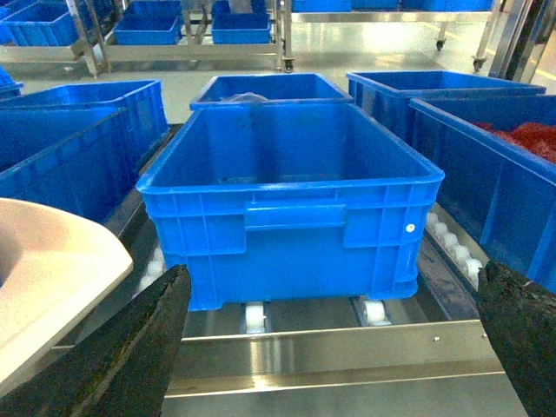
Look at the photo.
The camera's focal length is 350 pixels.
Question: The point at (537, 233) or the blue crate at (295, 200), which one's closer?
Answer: The blue crate at (295, 200)

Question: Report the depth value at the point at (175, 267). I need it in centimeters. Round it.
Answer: Approximately 10 centimeters

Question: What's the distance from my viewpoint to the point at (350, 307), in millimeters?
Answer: Approximately 455 millimeters

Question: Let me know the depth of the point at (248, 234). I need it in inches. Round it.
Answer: Approximately 15 inches

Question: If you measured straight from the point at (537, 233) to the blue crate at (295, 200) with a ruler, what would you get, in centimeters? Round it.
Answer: Approximately 33 centimeters

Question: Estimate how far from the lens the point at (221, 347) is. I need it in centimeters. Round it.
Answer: Approximately 38 centimeters

